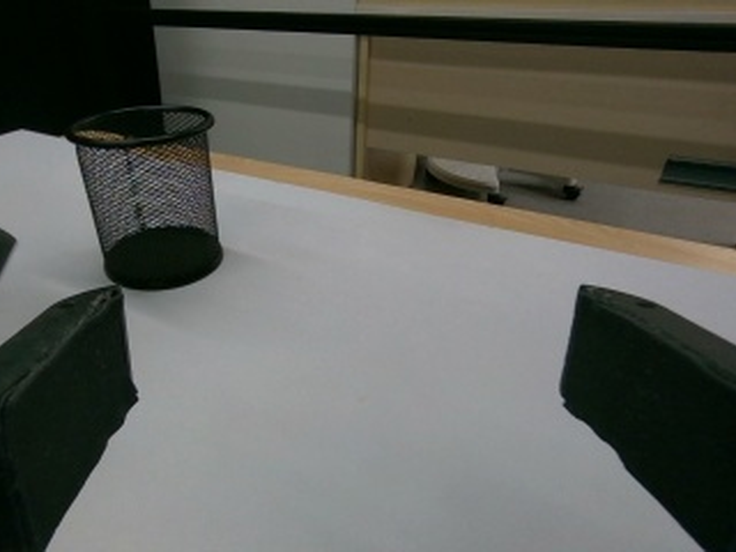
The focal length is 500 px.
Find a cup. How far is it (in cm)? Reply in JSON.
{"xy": [148, 196], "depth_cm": 29.4}
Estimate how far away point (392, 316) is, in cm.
29.4
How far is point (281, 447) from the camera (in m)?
0.214
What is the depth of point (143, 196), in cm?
29.3
